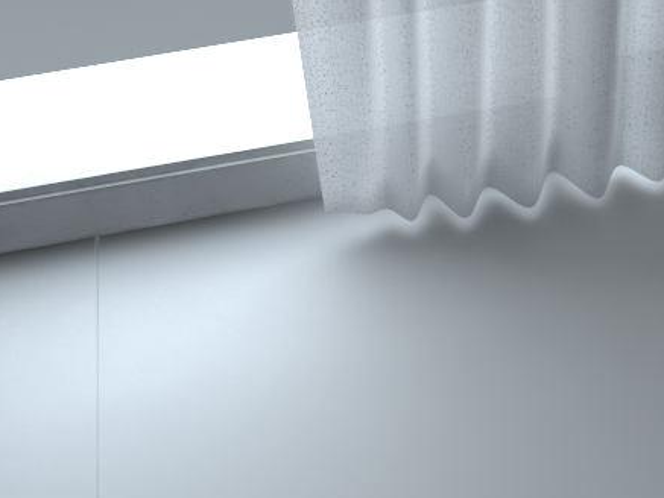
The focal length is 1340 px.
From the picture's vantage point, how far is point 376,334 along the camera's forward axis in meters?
1.70

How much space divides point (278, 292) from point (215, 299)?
0.08m

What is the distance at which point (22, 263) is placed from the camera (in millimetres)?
1847

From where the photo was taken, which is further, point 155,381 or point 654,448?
point 155,381

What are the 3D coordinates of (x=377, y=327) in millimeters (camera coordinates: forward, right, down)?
(1710, 58, 95)

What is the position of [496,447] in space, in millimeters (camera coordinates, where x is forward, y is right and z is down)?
(1577, 188, 222)

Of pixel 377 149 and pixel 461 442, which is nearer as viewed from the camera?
pixel 461 442

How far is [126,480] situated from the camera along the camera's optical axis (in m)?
1.60

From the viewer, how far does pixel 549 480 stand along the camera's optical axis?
5.06ft

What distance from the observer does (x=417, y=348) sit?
5.52ft

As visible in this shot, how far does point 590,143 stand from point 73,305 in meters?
0.70

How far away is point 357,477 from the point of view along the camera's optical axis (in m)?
1.57

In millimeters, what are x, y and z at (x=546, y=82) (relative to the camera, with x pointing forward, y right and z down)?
(1682, 271, -208)

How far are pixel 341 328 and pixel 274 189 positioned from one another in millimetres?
235

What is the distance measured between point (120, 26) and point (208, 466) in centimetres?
54

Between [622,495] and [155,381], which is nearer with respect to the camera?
[622,495]

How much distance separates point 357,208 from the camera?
1.79 meters

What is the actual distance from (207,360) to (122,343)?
0.11 meters

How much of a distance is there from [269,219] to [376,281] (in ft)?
0.62

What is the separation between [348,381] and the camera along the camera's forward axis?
1661 millimetres

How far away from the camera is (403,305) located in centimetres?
173
